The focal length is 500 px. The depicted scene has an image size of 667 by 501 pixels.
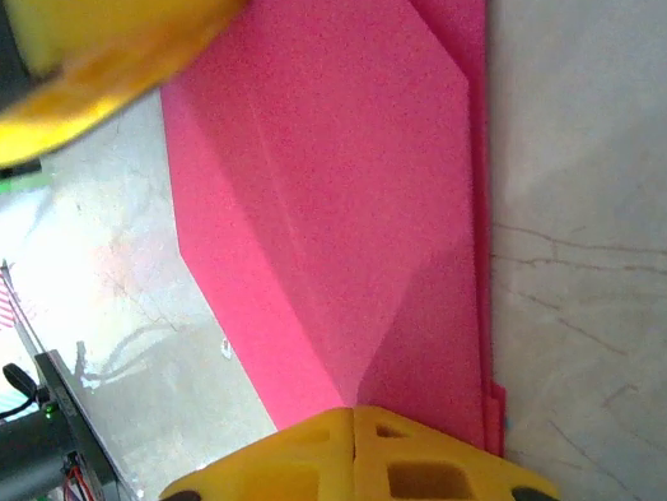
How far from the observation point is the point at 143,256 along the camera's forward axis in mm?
177

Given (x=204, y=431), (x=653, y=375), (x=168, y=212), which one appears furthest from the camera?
(x=204, y=431)

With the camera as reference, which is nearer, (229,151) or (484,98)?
(484,98)

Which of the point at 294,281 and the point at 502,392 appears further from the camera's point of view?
the point at 294,281

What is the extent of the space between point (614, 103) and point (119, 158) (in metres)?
0.159

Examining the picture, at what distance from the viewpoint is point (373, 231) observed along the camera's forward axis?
77 millimetres

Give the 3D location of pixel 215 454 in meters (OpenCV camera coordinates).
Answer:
(-0.039, 0.068, 0.168)

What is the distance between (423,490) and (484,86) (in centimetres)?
5.6

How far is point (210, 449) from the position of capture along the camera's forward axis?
170 mm

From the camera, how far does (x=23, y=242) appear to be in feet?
1.341

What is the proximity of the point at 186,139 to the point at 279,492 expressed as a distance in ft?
0.278

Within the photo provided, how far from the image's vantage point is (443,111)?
0.061 metres

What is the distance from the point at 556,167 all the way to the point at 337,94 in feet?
0.113

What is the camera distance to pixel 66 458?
38.5 cm

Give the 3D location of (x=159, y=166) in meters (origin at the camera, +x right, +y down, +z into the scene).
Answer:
(-0.050, -0.024, 0.145)

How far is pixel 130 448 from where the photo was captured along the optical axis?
0.903ft

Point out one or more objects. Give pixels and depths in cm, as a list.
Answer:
- paper (327, 170): 8.1 cm

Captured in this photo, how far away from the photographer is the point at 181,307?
6.27 inches
